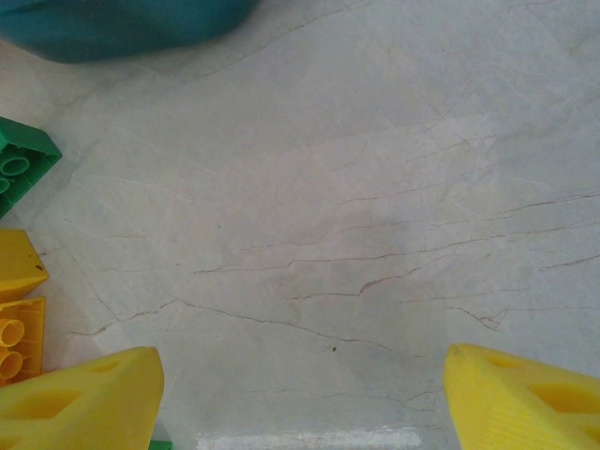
(1) left or right of the gripper, the yellow lego at pixel <23, 272>? Use a full sentence.
Solution: The lateral correction needed for the yellow lego at pixel <23, 272> is to the left.
(2) left or right of the gripper, the green lego at pixel <28, 150>? Use a full sentence.
Solution: The lateral correction needed for the green lego at pixel <28, 150> is to the left.
(3) To have my jaws aim straight at the green lego at pixel <28, 150>, which way in my camera view: up or down? Use a full sentence.
Solution: Per the wrist feed, pointing the jaws at the green lego at pixel <28, 150> needs a move up.
(4) How far in the gripper's pointing direction does the yellow lego at pixel <23, 272> lie beyond the fingertips? A rough figure will do. Use a full sentence.
Solution: To be level with the yellow lego at pixel <23, 272>, the gripper must still advance 9 cm.
(5) Ignoring left-right and up-down, how far ahead of the fingers along the approach axis is the green lego at pixel <28, 150>? A rough figure will do. Use a full sentence.
Solution: The forward offset of the green lego at pixel <28, 150> from the gripper's fingertips along the gripper's pointing direction is 12 cm.
